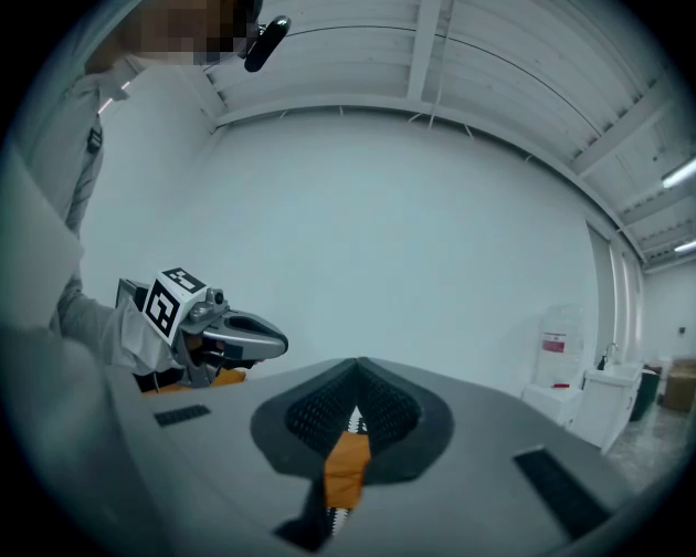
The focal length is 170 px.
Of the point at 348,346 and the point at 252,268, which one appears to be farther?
the point at 252,268

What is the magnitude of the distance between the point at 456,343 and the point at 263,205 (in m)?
1.367

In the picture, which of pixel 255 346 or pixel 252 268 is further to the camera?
pixel 252 268

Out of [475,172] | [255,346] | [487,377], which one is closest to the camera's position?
[255,346]

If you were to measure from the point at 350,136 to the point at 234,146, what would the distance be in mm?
1096

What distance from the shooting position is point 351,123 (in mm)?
1034

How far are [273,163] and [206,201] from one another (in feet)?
2.077

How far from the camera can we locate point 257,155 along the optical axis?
3.472 feet

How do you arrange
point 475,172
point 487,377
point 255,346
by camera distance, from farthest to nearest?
point 475,172 > point 487,377 > point 255,346

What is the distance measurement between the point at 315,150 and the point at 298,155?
0.123 m

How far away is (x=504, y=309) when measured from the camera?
71.6 cm

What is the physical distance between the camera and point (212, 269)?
907mm

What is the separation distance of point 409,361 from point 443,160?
1.281 m

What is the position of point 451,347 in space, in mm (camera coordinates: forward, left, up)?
(717, -514, -348)

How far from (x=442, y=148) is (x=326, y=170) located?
86.5cm

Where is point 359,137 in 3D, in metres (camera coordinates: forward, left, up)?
(0.993, -0.078, 1.024)

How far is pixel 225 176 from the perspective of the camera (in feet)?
3.462

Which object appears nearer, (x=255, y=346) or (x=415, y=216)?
(x=255, y=346)

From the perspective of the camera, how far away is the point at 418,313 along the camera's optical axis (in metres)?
0.762

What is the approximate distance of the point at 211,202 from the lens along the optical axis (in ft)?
3.343

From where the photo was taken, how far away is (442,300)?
2.505ft

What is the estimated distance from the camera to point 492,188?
84.4cm

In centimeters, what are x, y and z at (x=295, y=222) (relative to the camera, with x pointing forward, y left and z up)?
(90.0, 30.0, 31.7)
